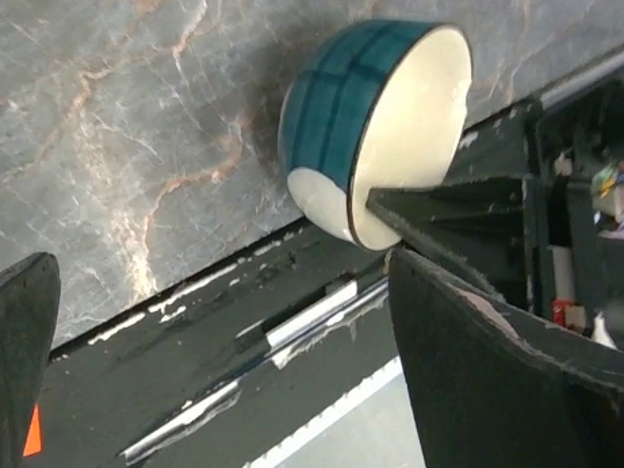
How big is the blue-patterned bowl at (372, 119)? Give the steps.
Physical span ≈ 9.9 cm
Opposite edges: (326, 230), (412, 21)
Apparent span = √((412 - 326)² + (230 - 21)²) = 226 px
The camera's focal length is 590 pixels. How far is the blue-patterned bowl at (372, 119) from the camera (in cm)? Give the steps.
Distance = focal length × physical span / apparent span = 590 × 9.9 / 226 = 25.8 cm
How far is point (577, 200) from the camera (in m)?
0.26
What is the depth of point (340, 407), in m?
0.36
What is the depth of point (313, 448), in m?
0.35
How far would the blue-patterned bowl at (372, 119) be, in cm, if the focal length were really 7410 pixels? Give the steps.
Distance = focal length × physical span / apparent span = 7410 × 9.9 / 226 = 324.6 cm
